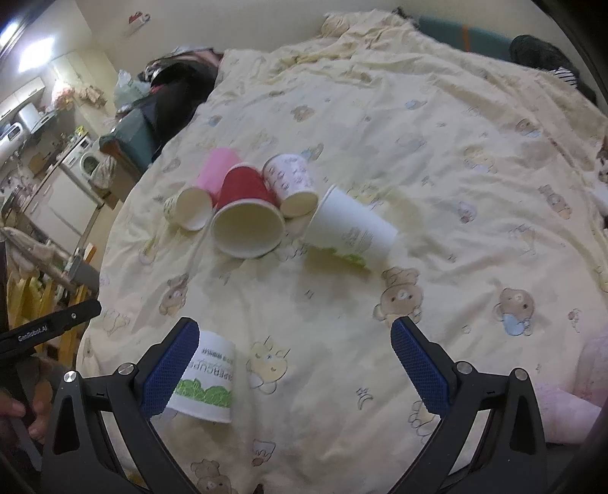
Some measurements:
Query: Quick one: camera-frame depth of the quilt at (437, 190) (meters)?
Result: Somewhere near 0.258 m.
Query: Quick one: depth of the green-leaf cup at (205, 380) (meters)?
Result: Somewhere near 0.170 m.
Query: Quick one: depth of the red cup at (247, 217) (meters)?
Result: Somewhere near 0.257 m.
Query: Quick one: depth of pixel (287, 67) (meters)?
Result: Somewhere near 0.865 m.
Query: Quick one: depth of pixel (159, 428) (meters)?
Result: Somewhere near 0.183 m.
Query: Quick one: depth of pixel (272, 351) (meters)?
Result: Somewhere near 0.218 m.
